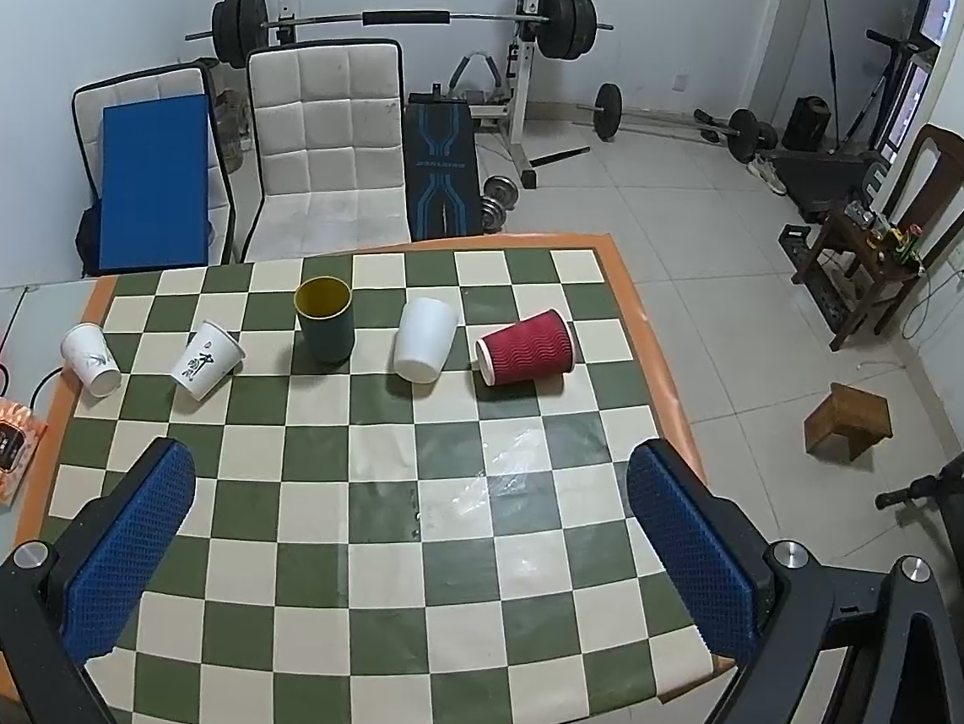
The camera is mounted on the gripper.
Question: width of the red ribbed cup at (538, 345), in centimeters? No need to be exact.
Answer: 7 centimeters, roughly.

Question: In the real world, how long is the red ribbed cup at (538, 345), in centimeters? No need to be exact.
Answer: Around 12 centimeters, longest side.

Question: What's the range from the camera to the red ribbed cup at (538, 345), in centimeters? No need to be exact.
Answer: Roughly 61 centimeters from the viewpoint.

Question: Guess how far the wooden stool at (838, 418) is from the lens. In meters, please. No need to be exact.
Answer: About 1.15 meters.

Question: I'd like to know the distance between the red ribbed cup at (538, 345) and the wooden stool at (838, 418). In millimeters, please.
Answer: That's roughly 1307 millimeters.

